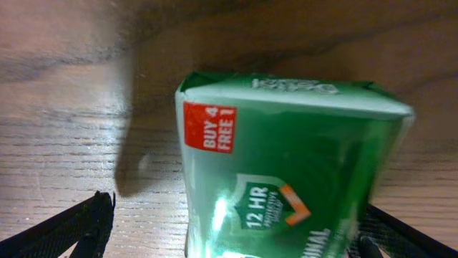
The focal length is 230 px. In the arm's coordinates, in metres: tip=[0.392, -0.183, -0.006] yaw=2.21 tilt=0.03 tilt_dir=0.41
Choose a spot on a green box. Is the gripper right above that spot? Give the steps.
Green box: pixel (286, 180)
Spot straight below the gripper: (226, 202)
Gap right in the image ~ 0.015 m
Gap up in the image ~ 0.036 m
Image right, in the arm's axes = (cos(yaw), sin(yaw)) = (cos(2.21), sin(2.21)) = (-0.597, 0.803)
Image up, in the arm's axes = (-sin(yaw), cos(yaw)) = (-0.803, -0.597)
Move = gap right * image right + gap up * image up = 0.015 * (-0.597, 0.803) + 0.036 * (-0.803, -0.597) = (-0.038, -0.009) m
Target = tip + move = (0.392, -0.183) + (-0.038, -0.009) = (0.354, -0.192) m
Distance to move = sqrt((-0.038)**2 + (-0.009)**2) = 0.039 m
Lined up (within 0.02 m)? 0.039 >= 0.02, so no
